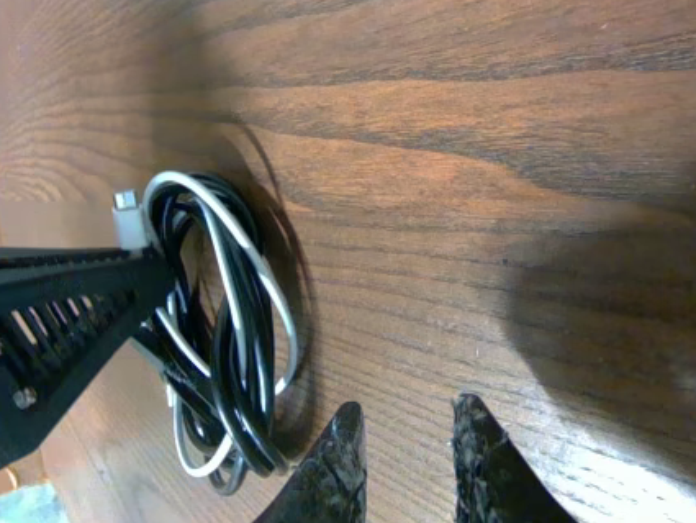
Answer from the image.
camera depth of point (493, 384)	110 millimeters.
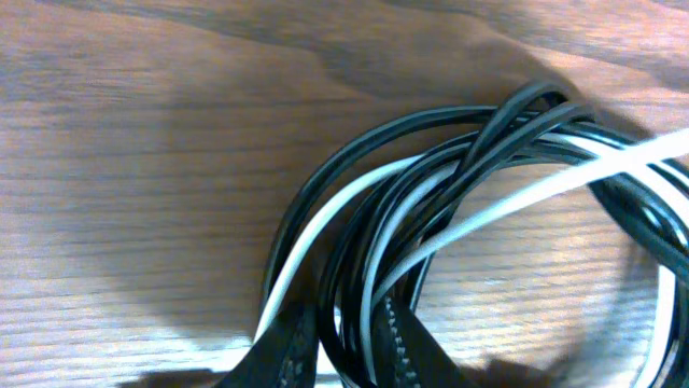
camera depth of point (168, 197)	86 millimeters.
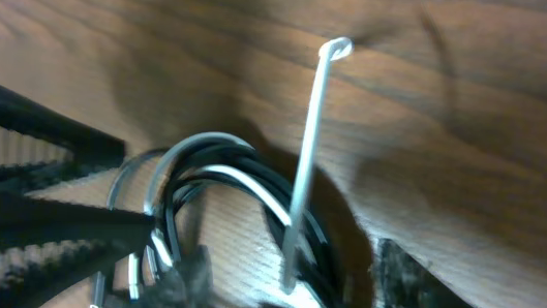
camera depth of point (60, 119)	152 millimeters.
